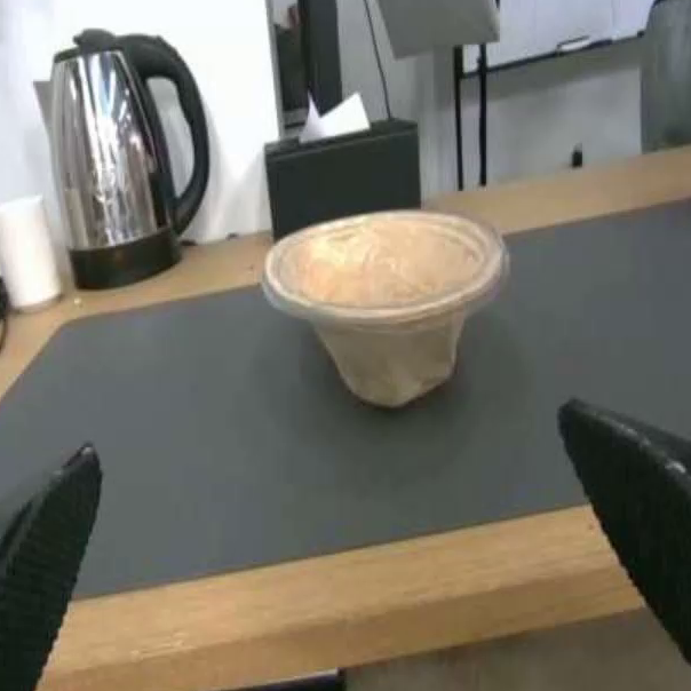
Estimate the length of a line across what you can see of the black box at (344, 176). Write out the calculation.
Actual size ≈ 19.6 cm
Edges: (269, 191), (418, 162)
Size in the image = √((418 − 269)² + (191 − 162)²) = 152 px
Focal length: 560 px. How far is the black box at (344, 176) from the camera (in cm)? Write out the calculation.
Depth = focal length × actual size ÷ size in the image = 560 × 19.6 ÷ 152 = 72.2 cm
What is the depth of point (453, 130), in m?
2.785
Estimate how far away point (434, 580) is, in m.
0.233
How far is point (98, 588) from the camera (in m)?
0.264
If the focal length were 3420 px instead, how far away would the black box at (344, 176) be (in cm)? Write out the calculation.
Depth = focal length × actual size ÷ size in the image = 3420 × 19.6 ÷ 152 = 441.0 cm
